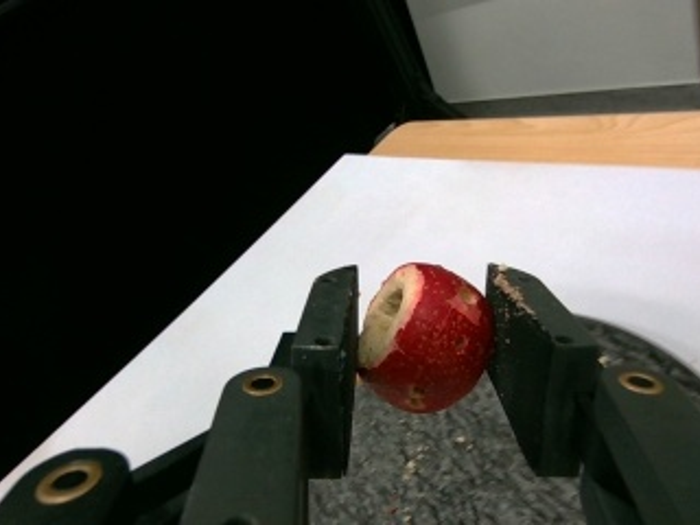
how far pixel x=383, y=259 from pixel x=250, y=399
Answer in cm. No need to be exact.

35

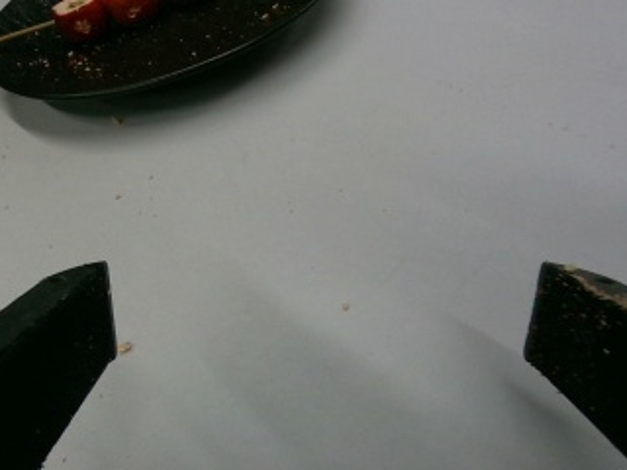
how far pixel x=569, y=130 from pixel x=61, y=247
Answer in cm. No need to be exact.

19

